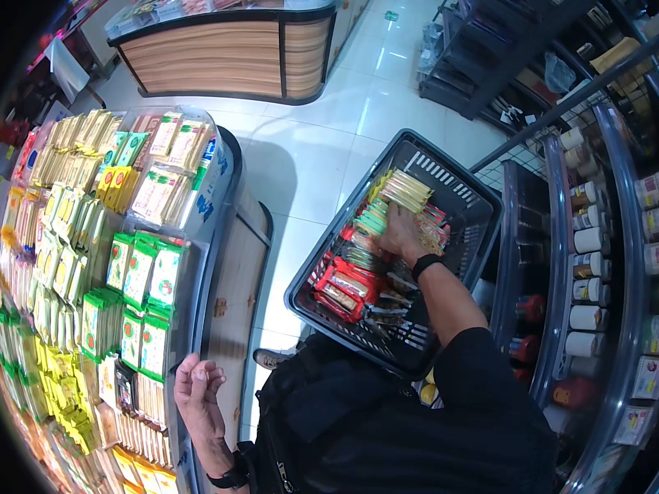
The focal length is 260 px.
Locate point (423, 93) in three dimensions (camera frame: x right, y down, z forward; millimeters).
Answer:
(658, -1158, 1547)

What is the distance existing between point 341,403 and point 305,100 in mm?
1584

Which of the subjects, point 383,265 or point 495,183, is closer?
point 383,265

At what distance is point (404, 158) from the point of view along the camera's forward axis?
0.605 m

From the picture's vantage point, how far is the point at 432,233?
671mm

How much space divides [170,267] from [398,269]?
1.778 feet

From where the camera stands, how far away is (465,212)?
2.092 feet

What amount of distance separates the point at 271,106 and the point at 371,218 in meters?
1.281

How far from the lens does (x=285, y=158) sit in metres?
1.370

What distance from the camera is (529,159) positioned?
0.602 meters

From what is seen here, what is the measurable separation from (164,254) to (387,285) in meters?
0.522

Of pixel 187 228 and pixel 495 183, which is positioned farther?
pixel 495 183

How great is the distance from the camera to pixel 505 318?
20.87 inches

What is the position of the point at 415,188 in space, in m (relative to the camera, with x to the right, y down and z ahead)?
(0.222, -0.155, 0.623)

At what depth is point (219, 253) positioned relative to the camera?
60.0cm

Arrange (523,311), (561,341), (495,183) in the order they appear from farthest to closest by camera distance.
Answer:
1. (495,183)
2. (523,311)
3. (561,341)

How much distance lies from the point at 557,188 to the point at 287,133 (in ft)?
4.551

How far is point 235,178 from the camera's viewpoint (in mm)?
606

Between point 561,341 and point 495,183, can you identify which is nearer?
point 561,341

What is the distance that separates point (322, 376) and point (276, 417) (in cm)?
10.6

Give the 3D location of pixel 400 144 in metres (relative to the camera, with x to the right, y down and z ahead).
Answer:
(0.159, -0.241, 0.542)

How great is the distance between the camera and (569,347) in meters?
0.309

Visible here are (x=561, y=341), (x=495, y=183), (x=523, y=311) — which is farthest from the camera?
(x=495, y=183)
